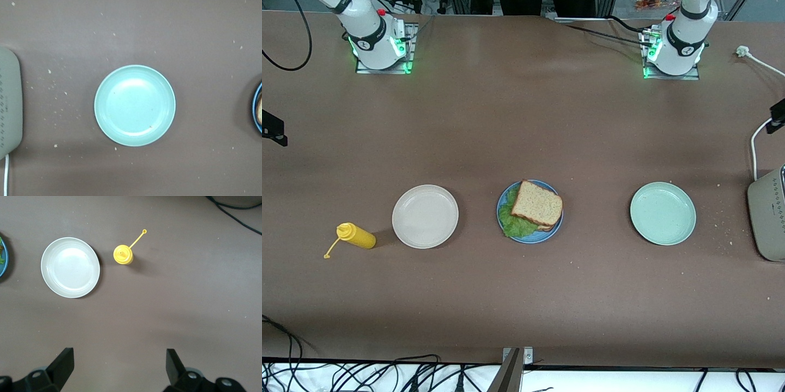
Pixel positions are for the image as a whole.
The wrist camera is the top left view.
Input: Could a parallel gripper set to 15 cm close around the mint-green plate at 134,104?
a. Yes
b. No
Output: b
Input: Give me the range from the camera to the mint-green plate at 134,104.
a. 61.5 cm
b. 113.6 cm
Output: a
